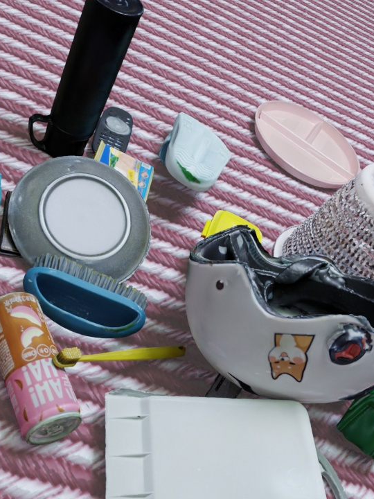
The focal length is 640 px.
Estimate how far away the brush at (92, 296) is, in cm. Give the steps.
Edges: (25, 274), (143, 326)
Actual size across the view ~ 14.5 cm
Size in the image = sqrt((143 - 25)**2 + (326 - 274)**2) = 129 px
Distance from the camera = focal length * actual size / size in the image = 640 * 14.5 / 129 = 71.9 cm
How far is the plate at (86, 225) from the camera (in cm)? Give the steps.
Edges: (4, 217), (149, 217)
Actual size across the view ~ 17.7 cm
Size in the image = 149 - 4 = 145 px
Distance from the camera = focal length * actual size / size in the image = 640 * 17.7 / 145 = 78.1 cm
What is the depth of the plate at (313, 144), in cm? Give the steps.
Edges: (258, 107), (353, 177)
Actual size across the view ~ 22.6 cm
Size in the image = sqrt((353 - 258)**2 + (177 - 107)**2) = 118 px
Distance from the camera = focal length * actual size / size in the image = 640 * 22.6 / 118 = 122.6 cm
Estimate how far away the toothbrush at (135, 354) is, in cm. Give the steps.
Edges: (53, 358), (184, 347)
Actual size across the view ~ 14.1 cm
Size in the image = sqrt((184 - 53)**2 + (358 - 347)**2) = 131 px
Distance from the camera = focal length * actual size / size in the image = 640 * 14.1 / 131 = 68.9 cm
